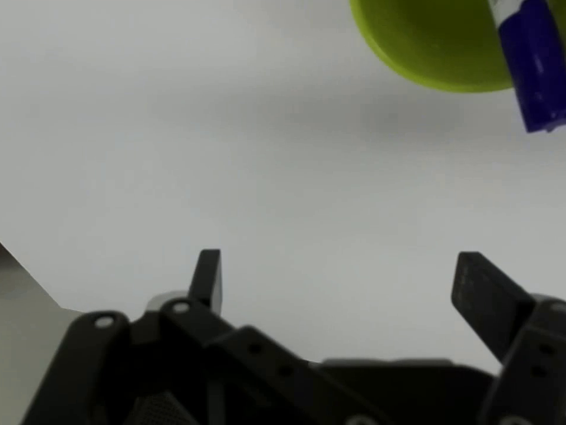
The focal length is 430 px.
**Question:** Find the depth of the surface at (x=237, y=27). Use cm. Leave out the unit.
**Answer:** 26.9

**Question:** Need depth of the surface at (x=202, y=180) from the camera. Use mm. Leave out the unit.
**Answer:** 385

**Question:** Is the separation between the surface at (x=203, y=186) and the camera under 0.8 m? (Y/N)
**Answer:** Y

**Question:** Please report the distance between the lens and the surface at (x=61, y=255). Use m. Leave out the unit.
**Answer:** 0.586

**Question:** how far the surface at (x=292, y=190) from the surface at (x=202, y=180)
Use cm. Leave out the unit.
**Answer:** 8.4

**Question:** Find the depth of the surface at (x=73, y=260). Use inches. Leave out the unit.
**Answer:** 23.0

